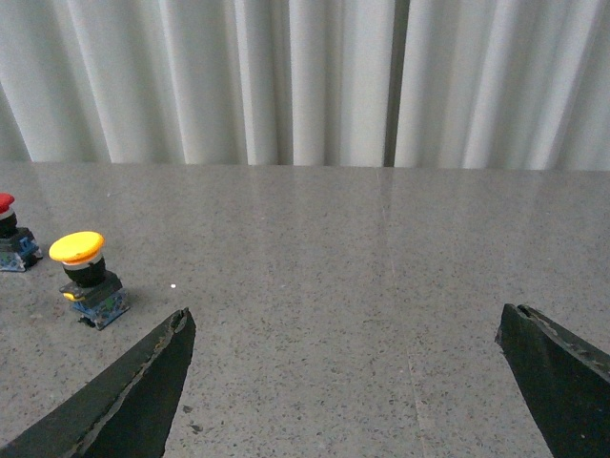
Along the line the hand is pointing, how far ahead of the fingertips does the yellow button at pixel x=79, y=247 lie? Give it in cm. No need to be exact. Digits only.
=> 17
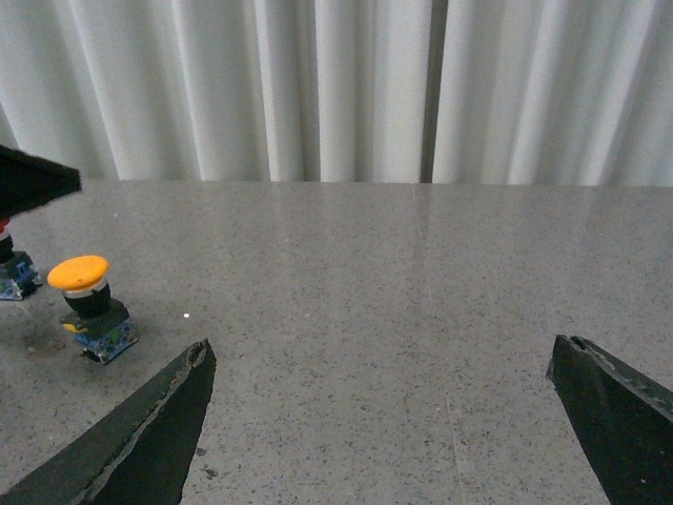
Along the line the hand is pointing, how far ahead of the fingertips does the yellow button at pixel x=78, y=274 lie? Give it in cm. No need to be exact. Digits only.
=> 17
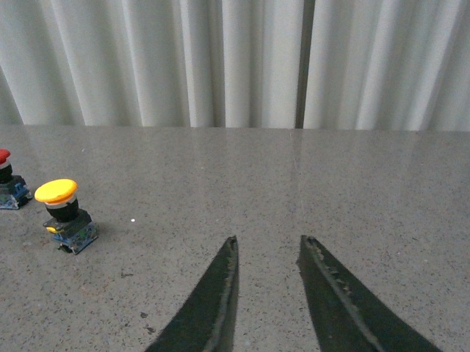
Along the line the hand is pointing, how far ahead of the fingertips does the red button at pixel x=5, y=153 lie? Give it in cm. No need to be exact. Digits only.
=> 27
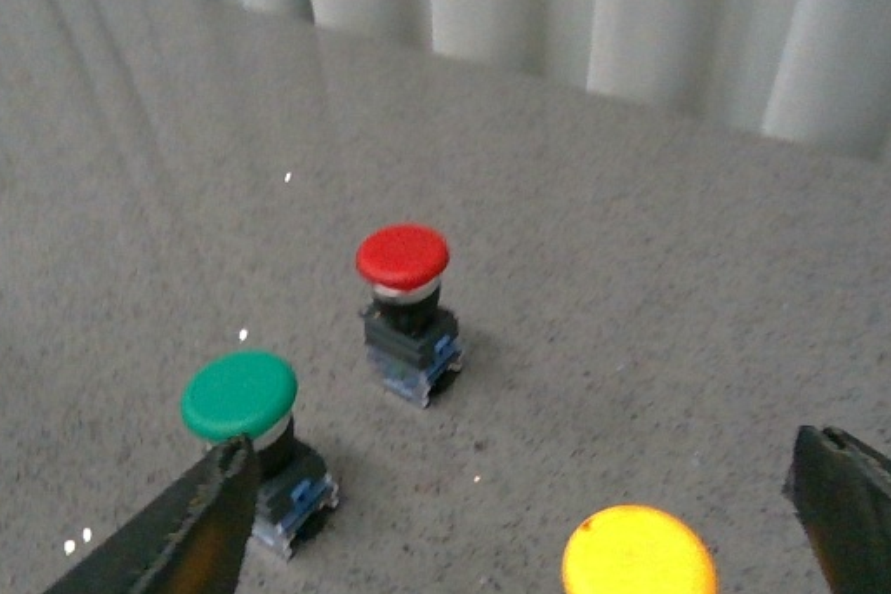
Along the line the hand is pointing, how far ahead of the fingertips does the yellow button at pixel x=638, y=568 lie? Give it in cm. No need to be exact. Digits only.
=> 4
